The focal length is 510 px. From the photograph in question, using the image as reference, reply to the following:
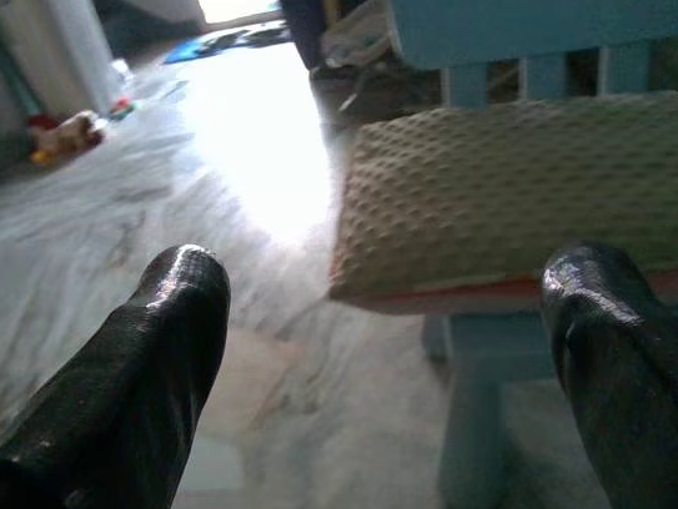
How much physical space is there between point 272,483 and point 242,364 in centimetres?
22.5

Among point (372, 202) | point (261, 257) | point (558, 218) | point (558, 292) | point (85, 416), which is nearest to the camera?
point (85, 416)

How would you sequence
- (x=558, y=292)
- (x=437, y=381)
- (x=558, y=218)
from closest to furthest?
(x=558, y=292) → (x=558, y=218) → (x=437, y=381)

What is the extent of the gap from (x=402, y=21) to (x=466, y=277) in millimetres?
302

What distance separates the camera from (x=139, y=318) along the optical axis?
0.076 m

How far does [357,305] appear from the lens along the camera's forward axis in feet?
1.502

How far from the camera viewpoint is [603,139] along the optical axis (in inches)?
18.37

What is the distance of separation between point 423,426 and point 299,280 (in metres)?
0.392

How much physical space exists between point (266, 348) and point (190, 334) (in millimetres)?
821

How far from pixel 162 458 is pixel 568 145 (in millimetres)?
481

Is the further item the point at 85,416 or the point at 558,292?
the point at 558,292

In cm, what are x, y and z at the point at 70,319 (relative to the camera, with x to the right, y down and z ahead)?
(-53.9, 13.2, 103.0)

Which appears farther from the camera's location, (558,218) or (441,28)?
(441,28)

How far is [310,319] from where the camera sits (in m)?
0.915

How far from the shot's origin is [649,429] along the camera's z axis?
0.065 meters

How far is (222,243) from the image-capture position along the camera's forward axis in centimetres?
114.0

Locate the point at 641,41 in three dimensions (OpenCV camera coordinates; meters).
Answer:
(0.329, -0.232, 0.548)

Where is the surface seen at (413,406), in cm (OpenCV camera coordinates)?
(11.3, 22.7, 75.3)

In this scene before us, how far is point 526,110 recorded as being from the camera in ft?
1.764

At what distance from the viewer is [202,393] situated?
91 mm

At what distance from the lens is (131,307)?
0.079 meters

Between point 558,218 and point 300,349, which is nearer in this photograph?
point 558,218

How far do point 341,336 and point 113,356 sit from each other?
82.0 cm
